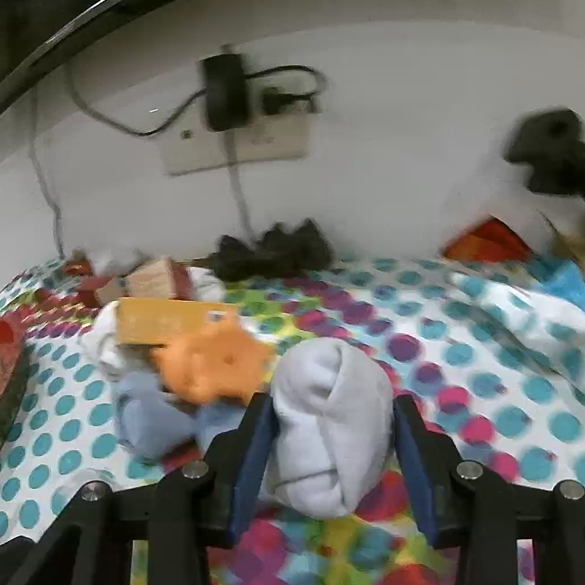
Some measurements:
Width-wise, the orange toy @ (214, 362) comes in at 39 mm.
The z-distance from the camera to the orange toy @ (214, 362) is 171 mm.
